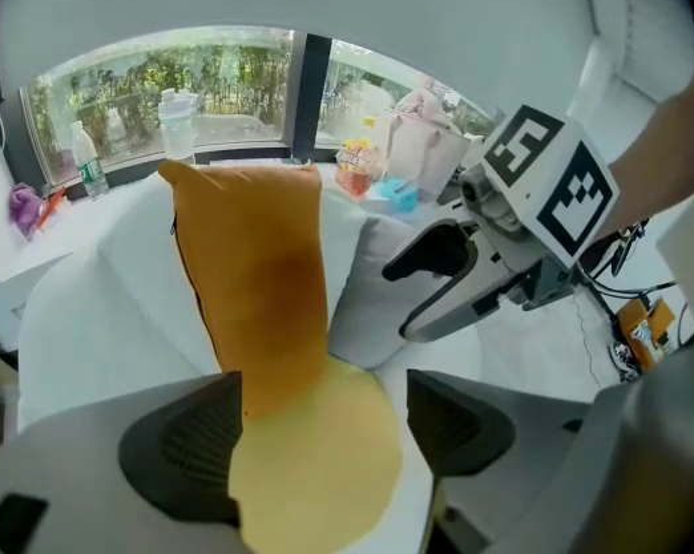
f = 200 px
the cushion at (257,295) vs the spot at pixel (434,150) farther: the spot at pixel (434,150)
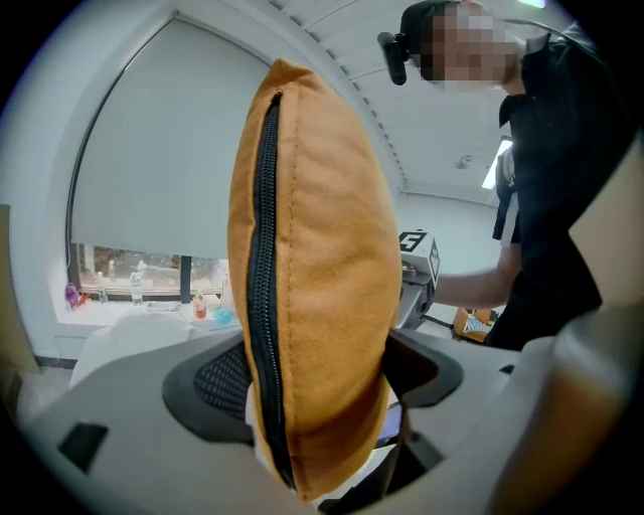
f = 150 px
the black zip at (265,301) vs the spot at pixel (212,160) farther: the spot at pixel (212,160)
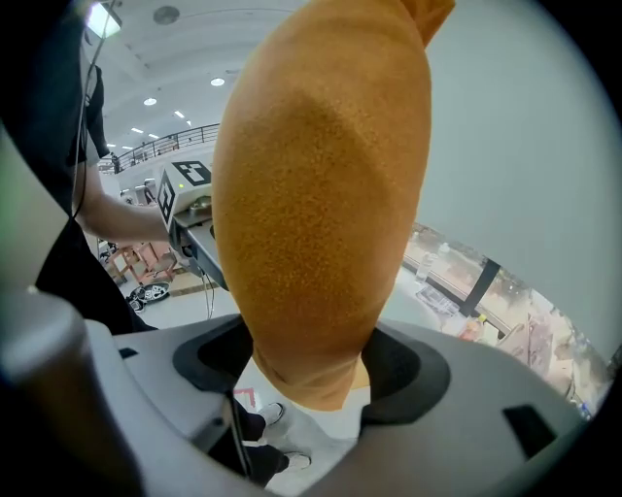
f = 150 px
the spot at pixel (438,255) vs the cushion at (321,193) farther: the spot at pixel (438,255)
